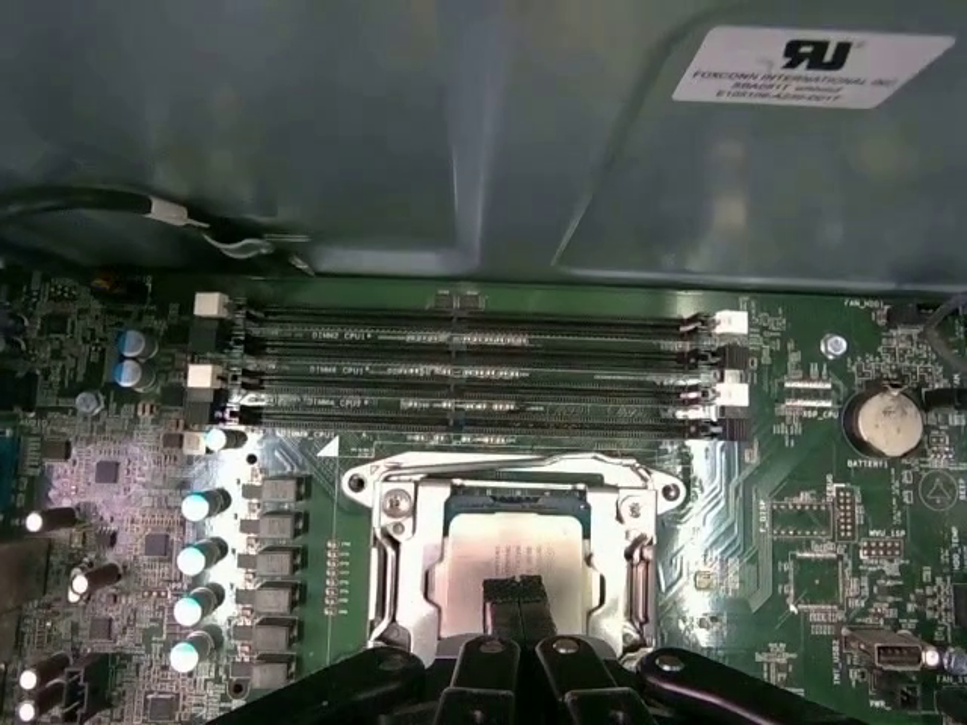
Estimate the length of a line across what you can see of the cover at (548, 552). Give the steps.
True size: about 8.4 cm
Edge pixels: (368, 558), (657, 549)
Apparent size = sqrt((657 - 368)^2 + (558 - 549)^2) = 289 px
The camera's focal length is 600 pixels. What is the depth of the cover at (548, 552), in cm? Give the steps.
Distance from the camera = focal length * true size / apparent size = 600 * 8.4 / 289 = 17.4 cm
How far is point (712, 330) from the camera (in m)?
0.173
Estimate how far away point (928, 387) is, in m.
0.187
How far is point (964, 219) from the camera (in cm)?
13.0
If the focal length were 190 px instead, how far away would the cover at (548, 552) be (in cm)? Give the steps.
Distance from the camera = focal length * true size / apparent size = 190 * 8.4 / 289 = 5.5 cm
